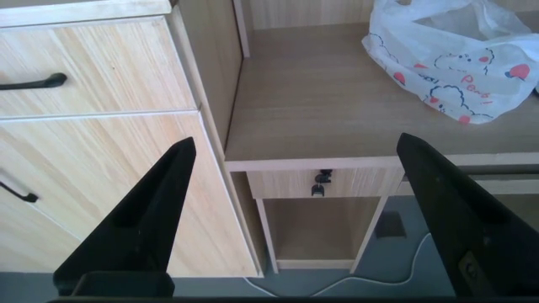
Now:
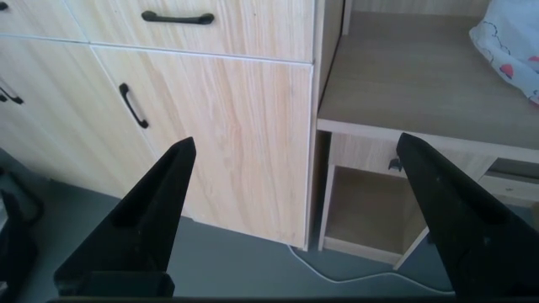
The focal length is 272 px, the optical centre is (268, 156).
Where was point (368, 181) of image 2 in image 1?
hidden
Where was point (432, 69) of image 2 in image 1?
[335, 83]
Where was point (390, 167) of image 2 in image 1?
[313, 193]
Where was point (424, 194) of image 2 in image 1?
on the gripper
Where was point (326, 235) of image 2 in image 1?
[277, 258]
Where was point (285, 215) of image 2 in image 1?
[227, 252]
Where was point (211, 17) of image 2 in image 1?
[62, 77]
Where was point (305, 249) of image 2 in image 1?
[261, 276]
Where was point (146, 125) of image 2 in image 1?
[34, 199]
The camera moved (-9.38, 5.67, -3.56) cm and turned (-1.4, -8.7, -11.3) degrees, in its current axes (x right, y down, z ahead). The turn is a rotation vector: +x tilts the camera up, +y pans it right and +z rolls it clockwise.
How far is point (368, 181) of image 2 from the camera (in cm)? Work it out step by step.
Same point in image 1: hidden, so can't triangulate
Depth ≈ 103.7 cm
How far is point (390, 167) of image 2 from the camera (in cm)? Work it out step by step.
Same point in image 1: (313, 193)
Lens distortion: small
With the camera's turn undone = (313, 193) rotated by (1.4, 8.7, 11.3) degrees = (348, 200)
Disparity in x = 348 - 390 = -42 px
Pixels from centre = 348 - 268 = 80 px
Depth = (focal length · move right - pixels from centre · move ahead) / disparity = (272 · (-9.38) - 80 · (-3.56)) / (-42) = (-2551.36 - (-284.8)) / (-42) = -2266.56 / (-42) = 54.0 cm
